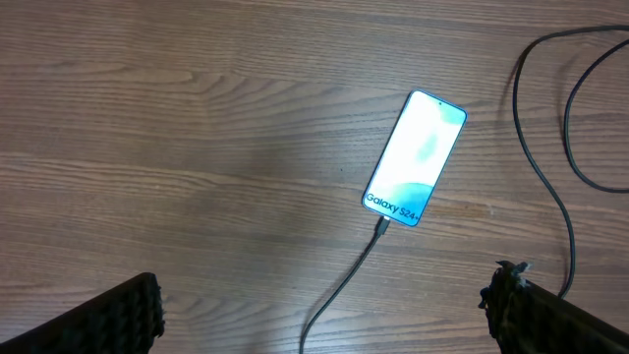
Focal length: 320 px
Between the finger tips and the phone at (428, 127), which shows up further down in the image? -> the finger tips
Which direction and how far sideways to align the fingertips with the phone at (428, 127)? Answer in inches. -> right by 5.5
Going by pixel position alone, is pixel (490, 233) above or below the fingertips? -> above
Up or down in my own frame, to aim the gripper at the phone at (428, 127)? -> down
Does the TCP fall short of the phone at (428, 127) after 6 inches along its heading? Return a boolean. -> true
